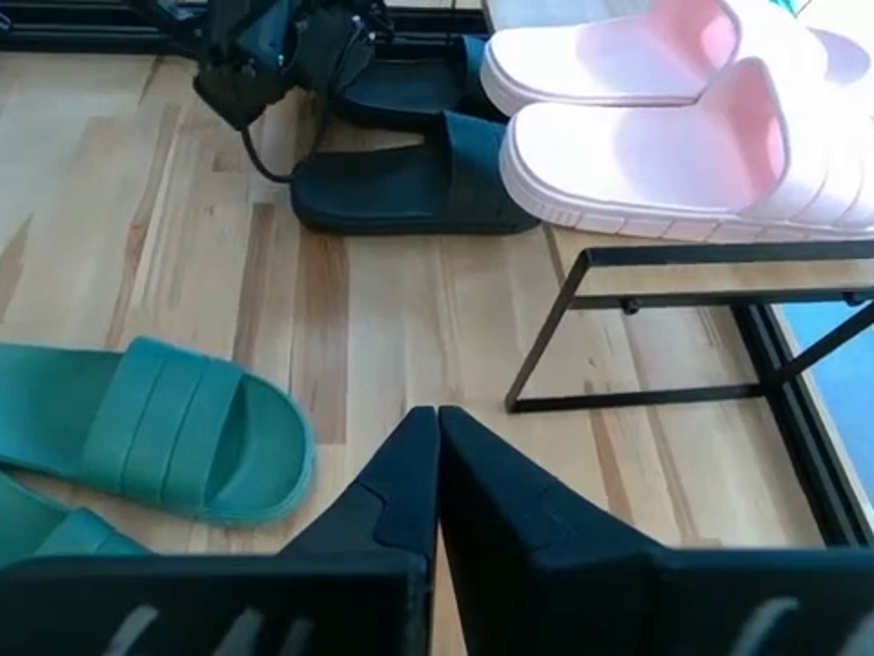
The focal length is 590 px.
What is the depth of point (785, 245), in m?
0.29
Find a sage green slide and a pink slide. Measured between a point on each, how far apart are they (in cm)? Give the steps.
Sage green slide: pixel (146, 421), depth ≈ 35.5 cm
Pink slide: pixel (636, 61), depth ≈ 37.9 cm
Difference across the image ≈ 38.2 cm
Depth difference = 37.9 − 35.5 = 2.4 cm
Distance = √(difference across the image² + depth difference²) = √(38.2² + 2.4²) = 38.3 cm
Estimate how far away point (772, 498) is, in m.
0.40
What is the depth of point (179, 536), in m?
0.38
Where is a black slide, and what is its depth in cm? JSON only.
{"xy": [425, 188], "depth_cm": 51.4}
